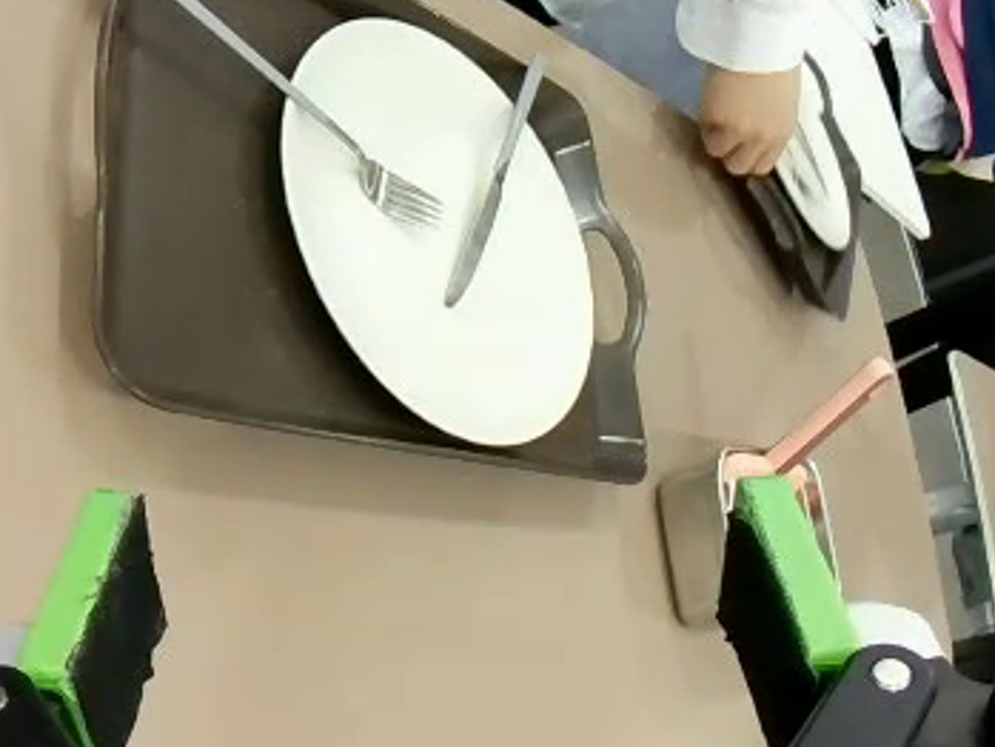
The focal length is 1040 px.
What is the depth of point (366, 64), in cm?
58.0
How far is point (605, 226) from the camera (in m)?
0.708
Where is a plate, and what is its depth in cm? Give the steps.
Position in the image: (488, 366)
Edge pixels: (331, 33), (545, 432)
Size in pixels = sqrt((545 - 331)^2 + (432 - 33)^2) = 453 px
Actual size: about 25.2 cm
Distance = focal length * actual size / size in pixels = 1040 * 25.2 / 453 = 57.9 cm
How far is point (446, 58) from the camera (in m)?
0.634
